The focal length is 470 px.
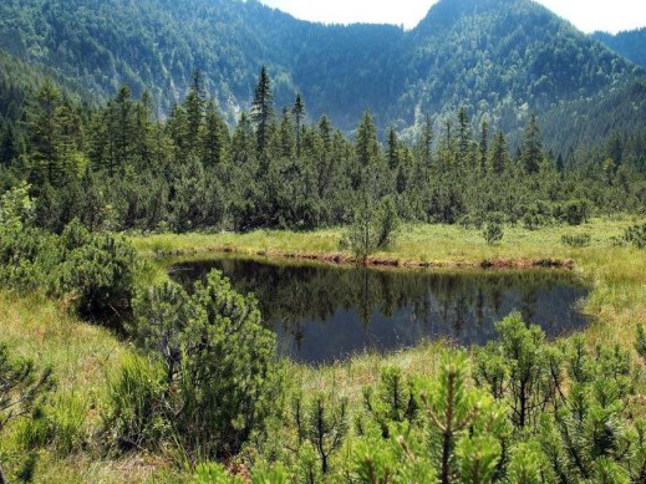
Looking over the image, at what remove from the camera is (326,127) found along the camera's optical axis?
222 feet

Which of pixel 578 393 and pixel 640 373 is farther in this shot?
pixel 640 373

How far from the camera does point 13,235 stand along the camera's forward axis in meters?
11.5

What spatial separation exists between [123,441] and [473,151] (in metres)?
77.3

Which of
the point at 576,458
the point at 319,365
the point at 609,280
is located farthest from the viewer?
the point at 609,280

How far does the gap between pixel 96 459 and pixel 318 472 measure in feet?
10.1

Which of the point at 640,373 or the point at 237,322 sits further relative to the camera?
the point at 640,373

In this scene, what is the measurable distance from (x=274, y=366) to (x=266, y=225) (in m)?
34.5

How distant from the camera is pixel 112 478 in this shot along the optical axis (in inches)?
150

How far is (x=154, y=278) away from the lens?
13.6 m

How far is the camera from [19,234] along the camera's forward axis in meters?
11.6

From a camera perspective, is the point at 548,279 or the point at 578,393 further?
the point at 548,279

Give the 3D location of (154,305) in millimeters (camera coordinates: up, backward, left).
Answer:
(-703, -5255, 1853)

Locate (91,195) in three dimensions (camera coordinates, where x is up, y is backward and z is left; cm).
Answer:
(324, -3378, 1628)

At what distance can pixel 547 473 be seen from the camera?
79.6 inches

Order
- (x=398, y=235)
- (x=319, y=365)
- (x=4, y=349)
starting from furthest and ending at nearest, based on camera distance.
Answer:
(x=398, y=235) → (x=319, y=365) → (x=4, y=349)

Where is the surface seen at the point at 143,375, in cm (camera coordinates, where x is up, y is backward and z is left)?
(-148, -526, 198)

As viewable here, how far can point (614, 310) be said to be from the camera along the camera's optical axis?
1353cm

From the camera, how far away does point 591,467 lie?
2.03 meters

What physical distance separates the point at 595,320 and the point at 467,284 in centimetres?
735

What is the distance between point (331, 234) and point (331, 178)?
48.5 feet

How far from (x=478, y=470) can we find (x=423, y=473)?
0.20 m

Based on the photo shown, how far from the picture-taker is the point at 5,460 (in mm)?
3497
